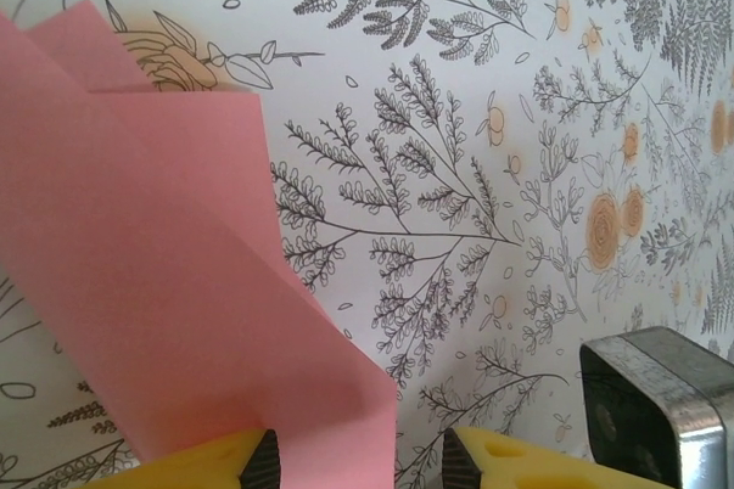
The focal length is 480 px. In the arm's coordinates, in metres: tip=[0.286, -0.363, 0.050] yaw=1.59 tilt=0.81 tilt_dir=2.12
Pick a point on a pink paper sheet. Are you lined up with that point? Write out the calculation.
Pink paper sheet: pixel (197, 347)
Where the gripper would land if lowered vertically: (312, 424)
Offset right in the image ~ -0.023 m
Offset up in the image ~ 0.020 m
Image right, in the arm's axes = (cos(yaw), sin(yaw)) = (cos(1.59), sin(1.59)) = (-0.019, 1.000)
Image up, in the arm's axes = (-sin(yaw), cos(yaw)) = (-1.000, -0.019)
Move = offset right * image right + offset up * image up = -0.023 * (-0.019, 1.000) + 0.020 * (-1.000, -0.019) = (-0.020, -0.023) m
New position = tip + move = (0.286, -0.363) + (-0.020, -0.023) = (0.266, -0.386) m
Length of the move = sqrt((-0.020)**2 + (-0.023)**2) = 0.030 m
Lined up (within 0.02 m)? 0.030 >= 0.02, so no
